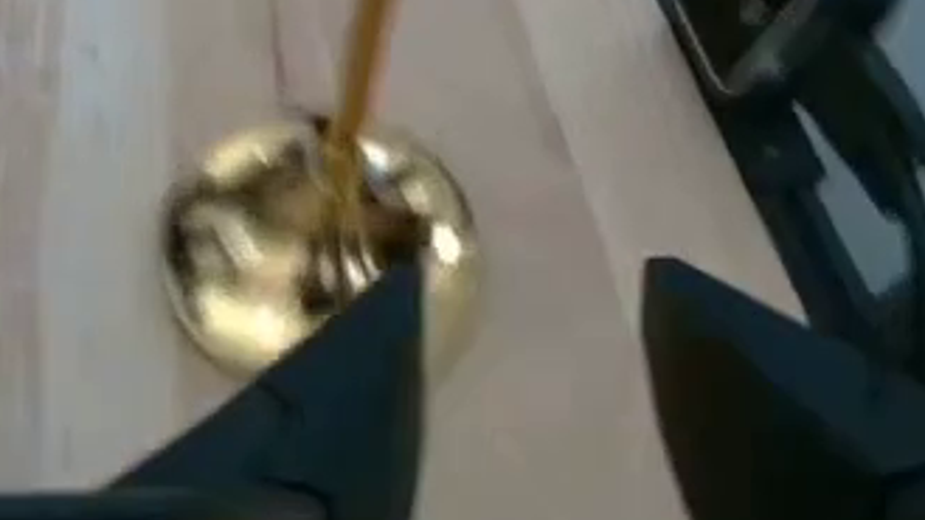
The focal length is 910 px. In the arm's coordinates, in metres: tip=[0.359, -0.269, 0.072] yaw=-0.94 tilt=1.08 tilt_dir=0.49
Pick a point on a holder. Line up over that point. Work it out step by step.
Holder: at (316, 237)
Going straight down, the gripper lands at: (401, 497)
Gap right in the picture ≈ -0.021 m
Gap up in the picture ≈ 0.044 m
Picture right, in the arm's axes = (cos(yaw), sin(yaw)) = (cos(-0.94), sin(-0.94)) = (0.590, -0.808)
Picture up, in the arm's axes = (-sin(yaw), cos(yaw)) = (0.808, 0.590)
Move = gap right × picture right + gap up × picture up = -0.021 × (0.590, -0.808) + 0.044 × (0.808, 0.590) = (0.023, 0.043) m
Goal = tip + move = (0.359, -0.269) + (0.023, 0.043) = (0.382, -0.226) m
Distance to move = √(0.023² + 0.043²) = 0.049 m
Lined up already (within 0.02 m)? 0.049 ≥ 0.02, so no
